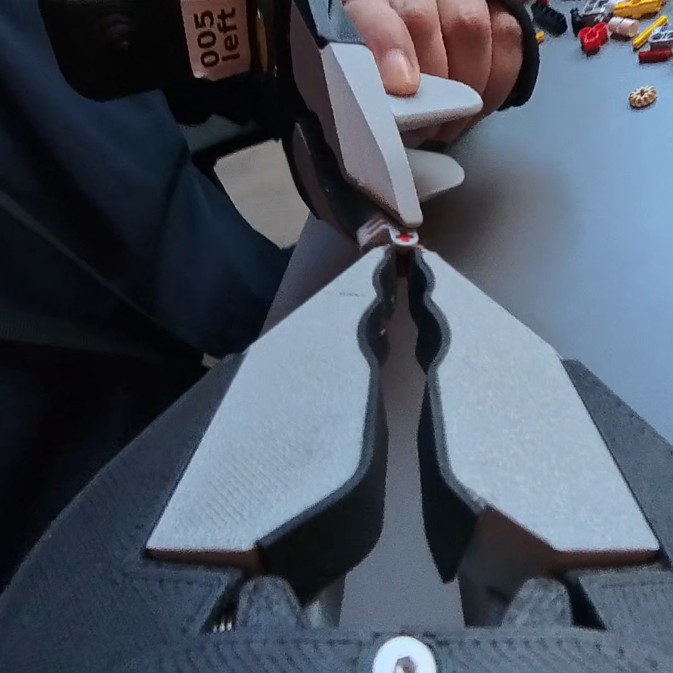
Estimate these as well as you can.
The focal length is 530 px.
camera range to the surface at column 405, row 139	23.0cm
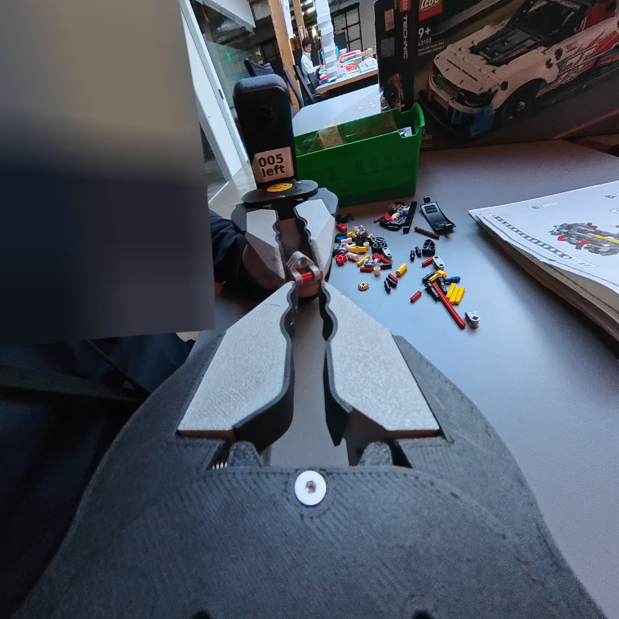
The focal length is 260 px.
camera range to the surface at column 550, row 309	22.1cm
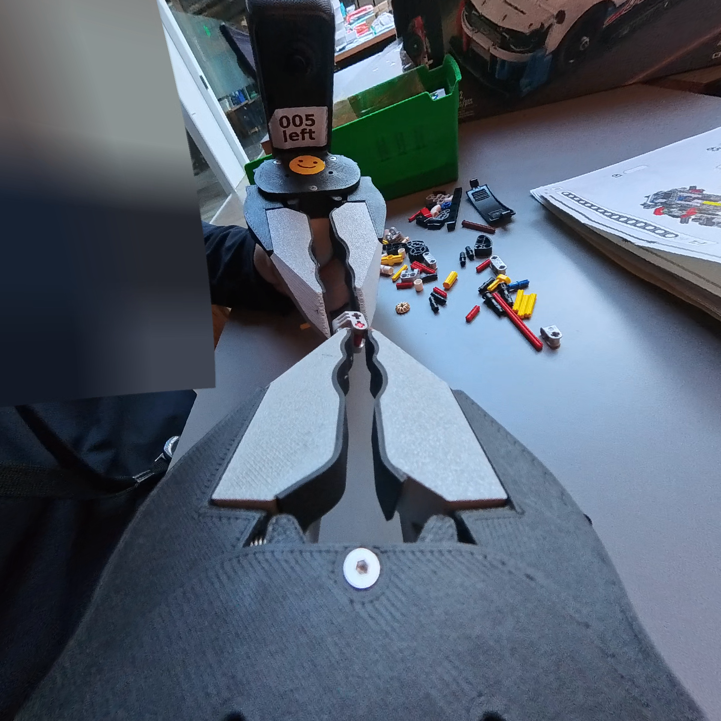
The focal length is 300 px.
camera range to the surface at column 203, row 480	6.8cm
